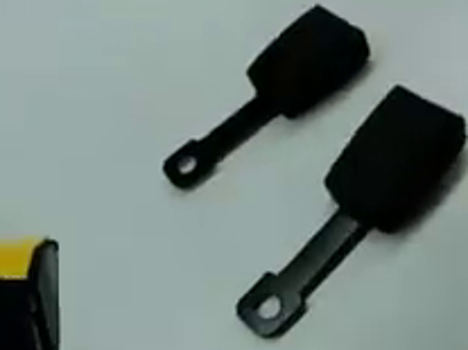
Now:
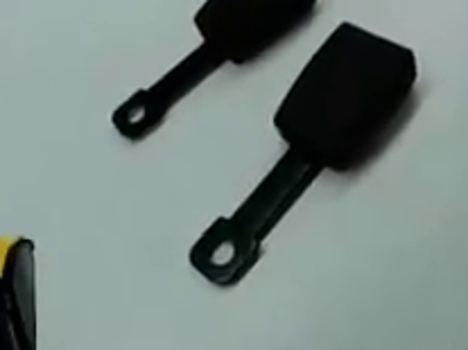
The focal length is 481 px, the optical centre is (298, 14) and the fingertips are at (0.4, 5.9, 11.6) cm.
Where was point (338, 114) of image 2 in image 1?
[389, 178]
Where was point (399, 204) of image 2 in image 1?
[445, 267]
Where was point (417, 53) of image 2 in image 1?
[467, 119]
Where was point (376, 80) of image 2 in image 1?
[427, 144]
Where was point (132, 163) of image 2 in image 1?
[181, 214]
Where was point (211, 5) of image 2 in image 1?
[264, 59]
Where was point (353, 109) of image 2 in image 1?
[403, 173]
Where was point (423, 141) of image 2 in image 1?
out of view
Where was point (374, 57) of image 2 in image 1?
[425, 122]
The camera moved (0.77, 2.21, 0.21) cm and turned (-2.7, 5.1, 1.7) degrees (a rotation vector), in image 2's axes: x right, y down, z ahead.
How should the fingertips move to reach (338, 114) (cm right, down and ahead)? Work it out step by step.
Same point in image 1: (389, 178)
Lens distortion: too large to triangulate
Estimated depth ≈ 24.0 cm
Right of the camera = (x − centre x) × depth / focal length = (338 − 298) × 24.0 / 481 = 2.0 cm
Down from the camera = (y − centre y) × depth / focal length = (114 − 14) × 24.0 / 481 = 5.0 cm
From the fingertips = (right, down, depth) − fingertips = (2.0, 5.0, 24.0) − (0.4, 5.9, 11.6) = (1.6, -0.9, 12.4) cm
Would closing now pinch that exact spot? no
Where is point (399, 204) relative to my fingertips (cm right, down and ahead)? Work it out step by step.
Same point in image 1: (445, 267)
Lens distortion: too large to triangulate
Estimated depth ≈ 22.7 cm
Right of the camera ≈ 5.1 cm
Down from the camera ≈ 9.6 cm
From the fingertips = (right, down, depth) − fingertips = (5.1, 9.6, 22.7) − (0.4, 5.9, 11.6) = (4.7, 3.7, 11.1) cm
Would closing now pinch that exact spot? no
